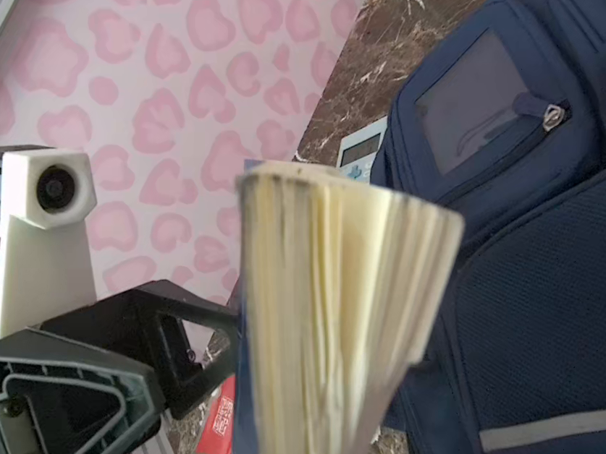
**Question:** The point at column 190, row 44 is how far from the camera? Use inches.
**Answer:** Roughly 26.6 in.

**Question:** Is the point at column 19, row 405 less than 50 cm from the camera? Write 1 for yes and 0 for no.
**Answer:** 1

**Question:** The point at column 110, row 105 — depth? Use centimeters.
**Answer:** Roughly 64.3 cm.

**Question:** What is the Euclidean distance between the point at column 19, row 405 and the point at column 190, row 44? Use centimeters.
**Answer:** Roughly 57.9 cm.

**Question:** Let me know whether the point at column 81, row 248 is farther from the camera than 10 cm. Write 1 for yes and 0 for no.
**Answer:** 1

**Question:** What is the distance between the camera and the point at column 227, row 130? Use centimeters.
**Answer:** Roughly 72.3 cm.

